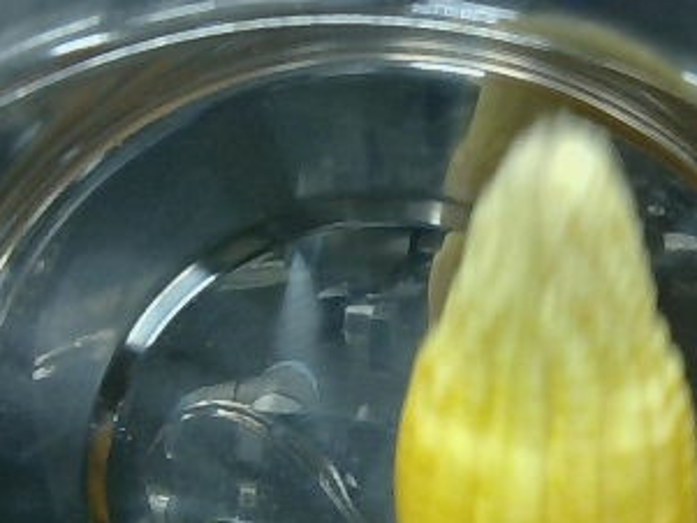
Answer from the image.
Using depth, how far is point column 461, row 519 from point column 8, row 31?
approximately 9.5cm
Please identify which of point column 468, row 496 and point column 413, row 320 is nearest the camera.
point column 468, row 496
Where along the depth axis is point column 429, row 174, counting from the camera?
approximately 21.7cm
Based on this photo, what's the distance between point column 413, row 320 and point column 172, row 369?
approximately 5.5cm
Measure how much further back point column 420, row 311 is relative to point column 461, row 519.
approximately 6.5cm
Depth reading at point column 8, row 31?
approximately 13.5cm
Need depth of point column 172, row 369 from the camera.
approximately 24.3cm
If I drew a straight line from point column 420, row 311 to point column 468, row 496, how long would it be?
approximately 7.1cm
